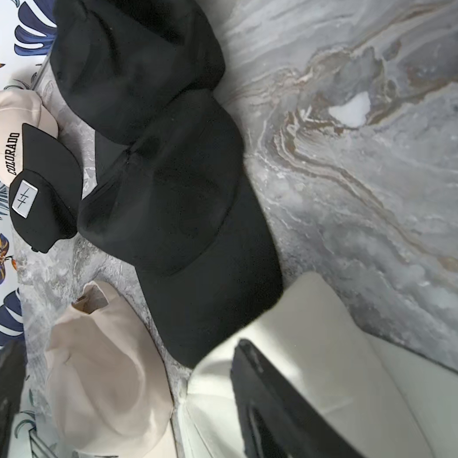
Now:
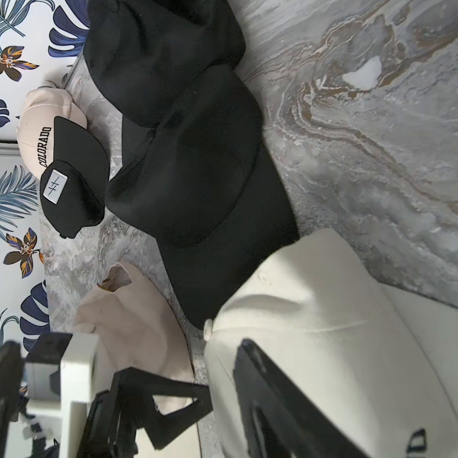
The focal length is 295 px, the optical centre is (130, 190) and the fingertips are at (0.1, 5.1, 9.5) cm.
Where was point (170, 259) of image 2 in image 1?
[146, 285]
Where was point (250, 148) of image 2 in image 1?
[230, 179]
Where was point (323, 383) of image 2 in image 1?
out of view
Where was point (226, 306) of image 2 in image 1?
[204, 366]
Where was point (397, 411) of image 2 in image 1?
out of view
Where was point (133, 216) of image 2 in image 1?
[107, 246]
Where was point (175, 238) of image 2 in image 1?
[151, 267]
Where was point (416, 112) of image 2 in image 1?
[406, 157]
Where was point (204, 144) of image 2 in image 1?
[181, 176]
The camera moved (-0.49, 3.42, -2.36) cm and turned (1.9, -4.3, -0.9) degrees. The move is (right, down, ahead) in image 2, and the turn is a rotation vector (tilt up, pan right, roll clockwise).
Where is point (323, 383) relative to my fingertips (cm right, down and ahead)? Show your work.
In image 1: out of view, so can't triangulate
Depth by eye ≈ 14.7 cm
Right of the camera ≈ 9.7 cm
Down from the camera ≈ 9.0 cm
Offset = (right, down, depth) − fingertips = (9.7, 9.0, 14.7) − (0.1, 5.1, 9.5) = (9.6, 3.9, 5.2) cm
Between the fingers? no
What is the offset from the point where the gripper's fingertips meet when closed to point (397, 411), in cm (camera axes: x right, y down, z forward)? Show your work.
In image 1: out of view, so can't triangulate
Depth by eye ≈ 14.0 cm
Right of the camera ≈ 12.8 cm
Down from the camera ≈ 9.8 cm
Offset = (right, down, depth) − fingertips = (12.8, 9.8, 14.0) − (0.1, 5.1, 9.5) = (12.7, 4.7, 4.5) cm
Between the fingers? no
